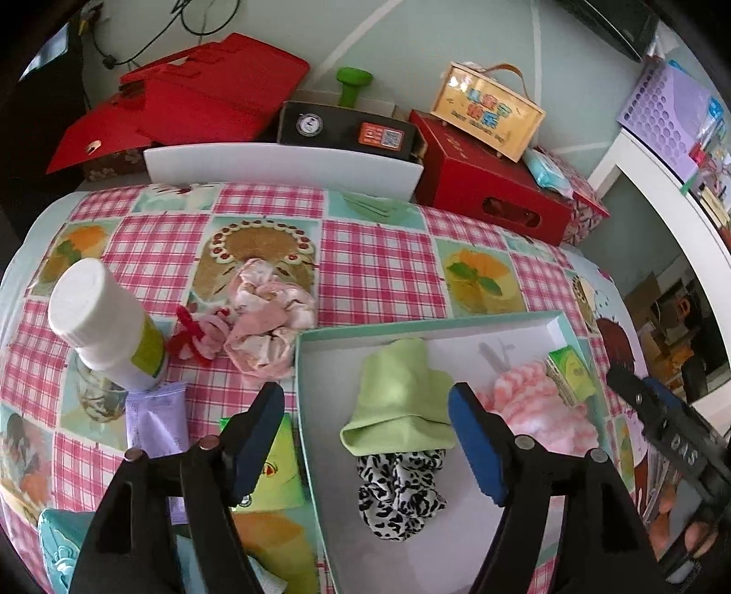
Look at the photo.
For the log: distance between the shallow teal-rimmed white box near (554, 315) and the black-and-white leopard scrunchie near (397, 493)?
25.9 cm
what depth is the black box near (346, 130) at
29.6 cm
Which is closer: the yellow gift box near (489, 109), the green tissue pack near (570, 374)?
the green tissue pack
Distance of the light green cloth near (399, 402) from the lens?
16.8 cm
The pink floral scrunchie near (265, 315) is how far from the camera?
18.9 cm
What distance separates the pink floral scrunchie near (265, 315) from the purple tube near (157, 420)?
11.0 cm
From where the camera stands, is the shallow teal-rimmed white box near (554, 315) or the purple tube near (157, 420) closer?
the purple tube
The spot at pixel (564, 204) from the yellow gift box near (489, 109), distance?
24.2 cm
